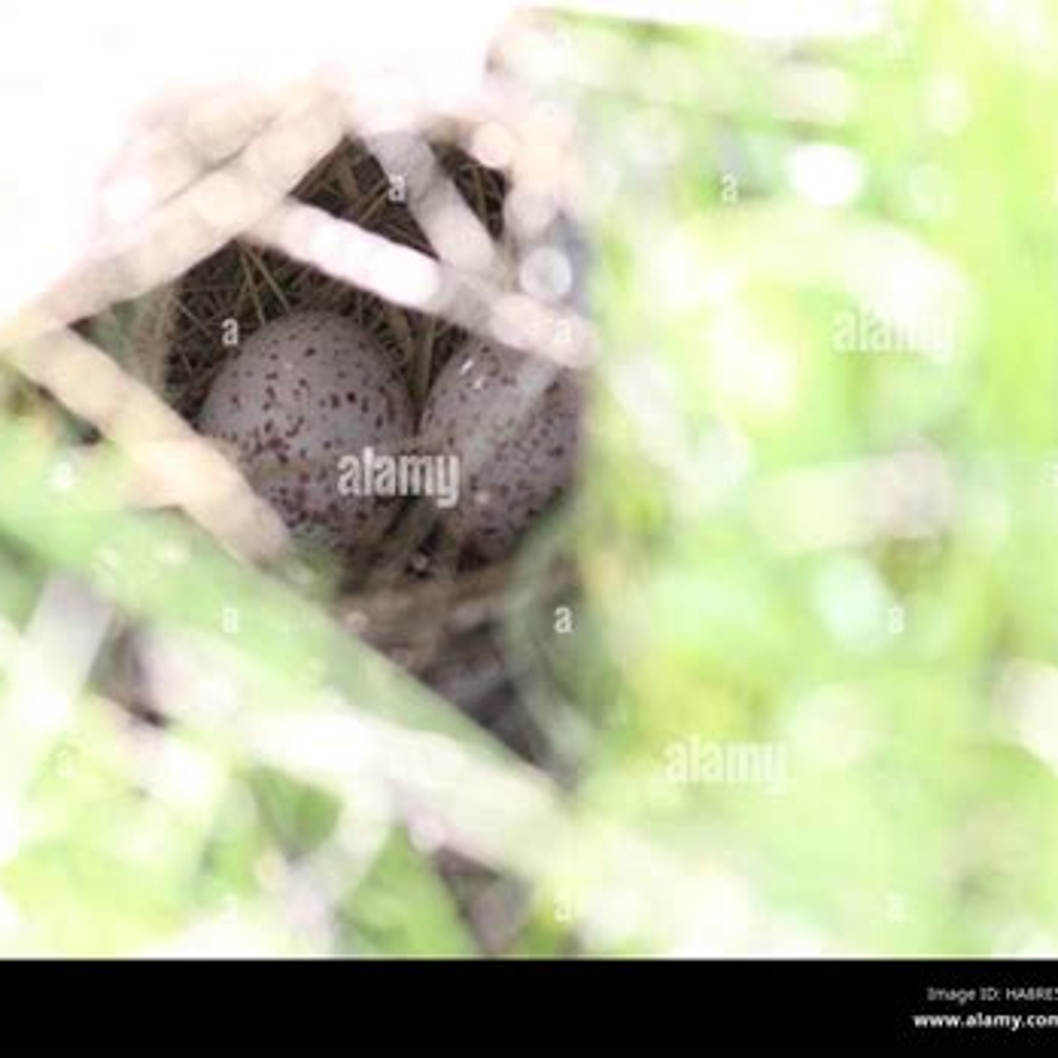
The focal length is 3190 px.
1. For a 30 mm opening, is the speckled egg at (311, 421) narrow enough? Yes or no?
Yes
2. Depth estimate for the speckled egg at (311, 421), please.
0.228 m
